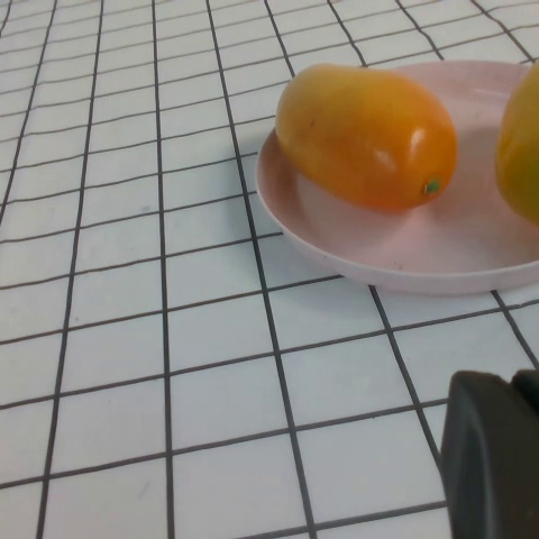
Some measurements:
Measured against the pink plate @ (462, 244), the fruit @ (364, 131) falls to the left in the image.
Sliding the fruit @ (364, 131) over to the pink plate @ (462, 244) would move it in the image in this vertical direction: down.
